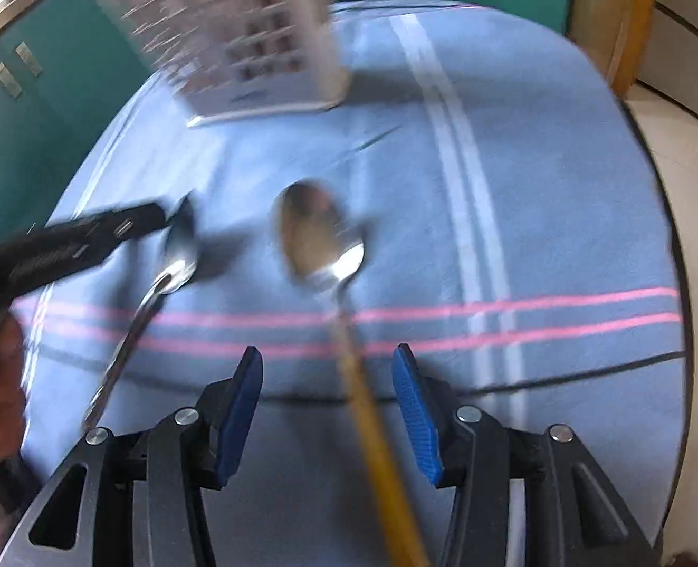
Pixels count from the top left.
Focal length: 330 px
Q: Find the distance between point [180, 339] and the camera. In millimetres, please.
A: 157
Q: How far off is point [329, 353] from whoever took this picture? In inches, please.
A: 5.7
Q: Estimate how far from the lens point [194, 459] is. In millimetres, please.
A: 64
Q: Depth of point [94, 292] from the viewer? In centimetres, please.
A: 18.2
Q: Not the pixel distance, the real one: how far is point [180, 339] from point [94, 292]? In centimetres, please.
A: 9.8
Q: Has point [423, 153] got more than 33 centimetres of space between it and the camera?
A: No.
